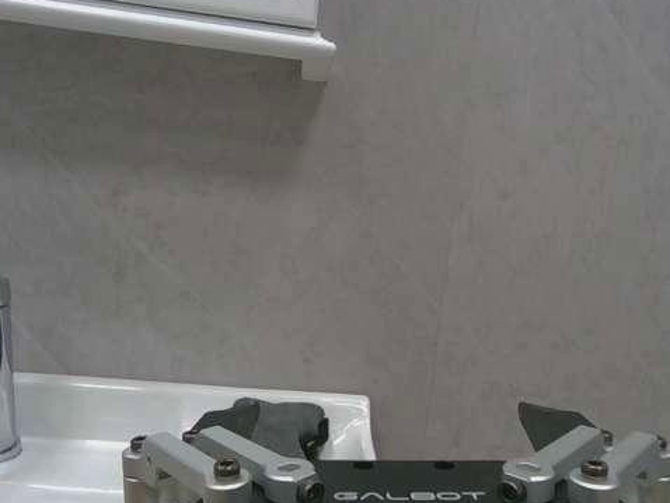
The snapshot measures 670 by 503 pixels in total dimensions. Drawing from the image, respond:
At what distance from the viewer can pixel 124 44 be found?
604 mm

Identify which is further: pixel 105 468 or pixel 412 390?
pixel 412 390

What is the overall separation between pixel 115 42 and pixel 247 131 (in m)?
0.16

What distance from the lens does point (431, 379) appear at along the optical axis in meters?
0.67

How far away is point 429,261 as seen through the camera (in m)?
0.65

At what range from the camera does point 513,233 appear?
650 mm

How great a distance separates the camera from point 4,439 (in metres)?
0.57

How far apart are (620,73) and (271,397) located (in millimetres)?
561

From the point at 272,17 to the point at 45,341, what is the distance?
0.44 m

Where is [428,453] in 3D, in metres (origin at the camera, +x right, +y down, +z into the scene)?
(0.120, 0.260, 0.680)

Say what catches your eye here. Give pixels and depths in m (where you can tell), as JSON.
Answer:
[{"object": "washbasin", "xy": [105, 411], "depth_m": 0.621}, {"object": "black towel", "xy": [265, 428]}]

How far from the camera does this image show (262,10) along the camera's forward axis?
0.51 m

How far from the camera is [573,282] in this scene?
0.66m

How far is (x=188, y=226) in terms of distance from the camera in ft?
2.06

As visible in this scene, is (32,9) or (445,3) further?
(445,3)

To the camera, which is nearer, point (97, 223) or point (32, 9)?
point (32, 9)

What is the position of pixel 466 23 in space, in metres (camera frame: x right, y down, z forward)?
(0.147, -0.256, 0.620)

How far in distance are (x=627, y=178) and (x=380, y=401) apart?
406mm
